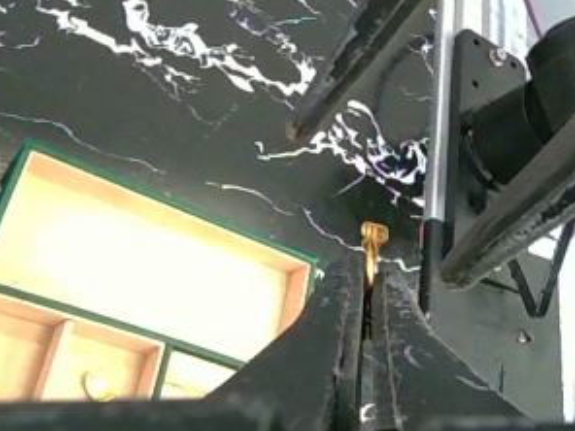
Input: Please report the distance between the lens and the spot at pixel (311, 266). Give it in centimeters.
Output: It's about 40.9 centimeters away.
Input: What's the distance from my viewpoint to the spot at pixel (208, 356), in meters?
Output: Estimated at 0.360 meters.
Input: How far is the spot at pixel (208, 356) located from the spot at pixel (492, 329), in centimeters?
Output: 20.5 centimeters
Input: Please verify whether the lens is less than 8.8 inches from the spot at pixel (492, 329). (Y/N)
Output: N
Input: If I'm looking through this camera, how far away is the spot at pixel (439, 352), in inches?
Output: 3.9 inches.
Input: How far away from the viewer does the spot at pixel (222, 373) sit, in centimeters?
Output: I'd say 9.3 centimeters.
